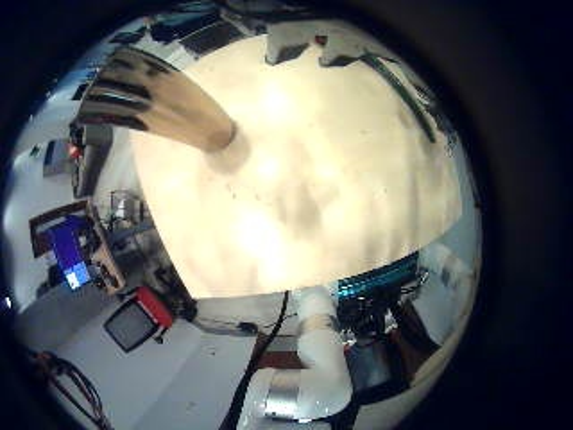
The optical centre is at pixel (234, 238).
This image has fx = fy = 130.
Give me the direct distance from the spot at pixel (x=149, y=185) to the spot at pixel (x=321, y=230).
0.522 metres.
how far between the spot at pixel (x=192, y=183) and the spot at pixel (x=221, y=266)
0.242 metres.
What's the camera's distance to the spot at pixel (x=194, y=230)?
0.373 metres.
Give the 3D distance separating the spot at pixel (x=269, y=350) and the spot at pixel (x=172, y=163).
1.890 metres.
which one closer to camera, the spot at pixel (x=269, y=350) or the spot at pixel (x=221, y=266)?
The spot at pixel (x=221, y=266).
